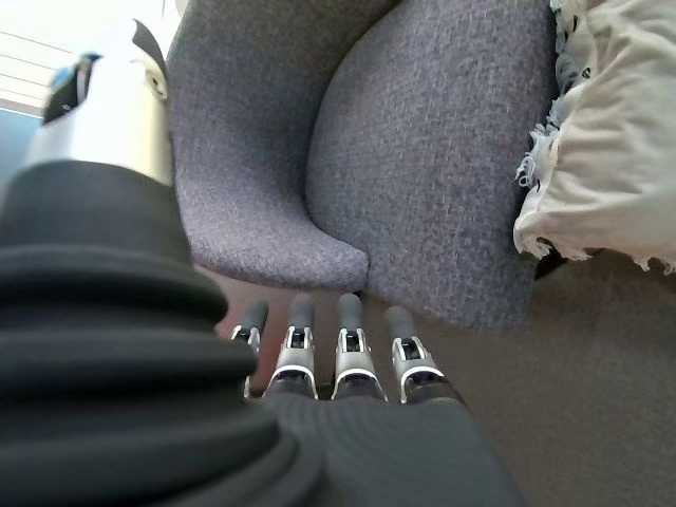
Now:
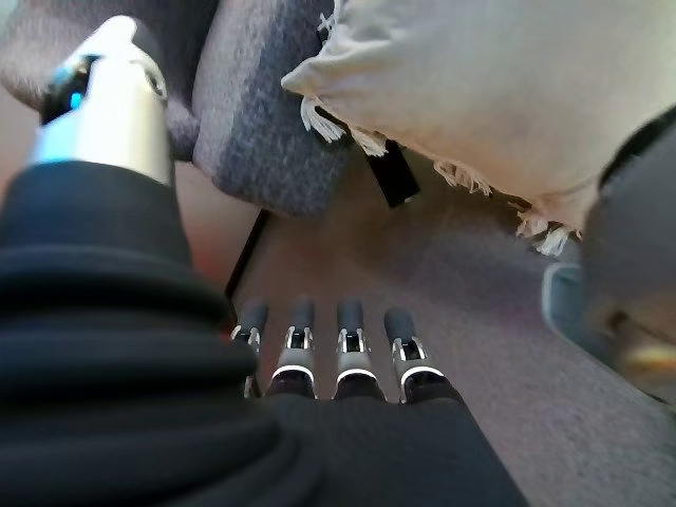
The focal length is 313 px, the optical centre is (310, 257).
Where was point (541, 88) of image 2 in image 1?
out of view
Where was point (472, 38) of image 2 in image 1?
out of view
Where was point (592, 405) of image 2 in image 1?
out of view
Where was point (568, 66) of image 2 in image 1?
out of view
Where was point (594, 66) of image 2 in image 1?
out of view
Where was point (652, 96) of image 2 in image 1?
out of view
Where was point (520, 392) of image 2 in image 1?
out of view
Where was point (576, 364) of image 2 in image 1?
out of view
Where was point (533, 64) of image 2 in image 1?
out of view
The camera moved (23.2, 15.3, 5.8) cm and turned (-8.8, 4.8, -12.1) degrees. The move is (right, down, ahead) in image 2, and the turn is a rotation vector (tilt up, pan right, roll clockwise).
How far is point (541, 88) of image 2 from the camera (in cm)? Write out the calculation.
Same point in image 1: out of view, so can't triangulate
Estimated depth ≈ 28.5 cm
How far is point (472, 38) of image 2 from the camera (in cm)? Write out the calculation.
Same point in image 1: out of view, so can't triangulate
Estimated depth ≈ 26.5 cm
